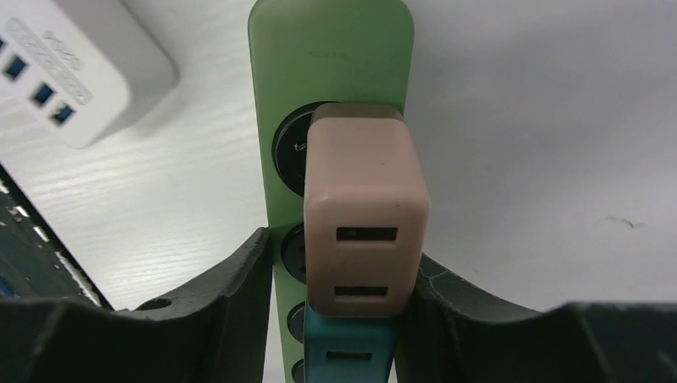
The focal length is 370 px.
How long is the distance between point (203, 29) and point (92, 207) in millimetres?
126

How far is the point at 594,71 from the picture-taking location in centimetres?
14.4

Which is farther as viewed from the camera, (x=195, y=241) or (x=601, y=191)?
(x=195, y=241)

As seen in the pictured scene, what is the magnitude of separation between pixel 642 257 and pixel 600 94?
9.1 cm

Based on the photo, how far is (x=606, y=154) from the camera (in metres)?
0.16

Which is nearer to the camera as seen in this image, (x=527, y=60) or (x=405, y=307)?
(x=405, y=307)

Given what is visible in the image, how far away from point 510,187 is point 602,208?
0.04 m

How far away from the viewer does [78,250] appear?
22.3cm

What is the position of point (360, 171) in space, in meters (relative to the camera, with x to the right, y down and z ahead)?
(0.005, -0.004, 0.083)

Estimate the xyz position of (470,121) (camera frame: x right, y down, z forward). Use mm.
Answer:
(57, -30, 158)

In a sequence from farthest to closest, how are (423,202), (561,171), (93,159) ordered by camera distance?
1. (93,159)
2. (561,171)
3. (423,202)

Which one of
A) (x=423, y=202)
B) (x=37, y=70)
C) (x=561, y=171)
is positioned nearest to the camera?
(x=423, y=202)

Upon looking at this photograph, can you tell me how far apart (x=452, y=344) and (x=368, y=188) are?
0.03m

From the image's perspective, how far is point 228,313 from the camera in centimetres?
7.7

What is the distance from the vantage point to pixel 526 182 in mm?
169

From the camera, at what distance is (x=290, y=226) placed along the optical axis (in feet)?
0.45

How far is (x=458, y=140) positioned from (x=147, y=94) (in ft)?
0.44

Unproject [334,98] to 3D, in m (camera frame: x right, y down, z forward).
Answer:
(-0.001, -0.028, 0.111)

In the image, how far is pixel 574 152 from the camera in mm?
160

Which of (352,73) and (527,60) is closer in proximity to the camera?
(352,73)

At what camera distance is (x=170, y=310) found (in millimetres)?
67

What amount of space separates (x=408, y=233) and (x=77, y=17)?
0.454 ft

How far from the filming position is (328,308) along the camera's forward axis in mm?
97
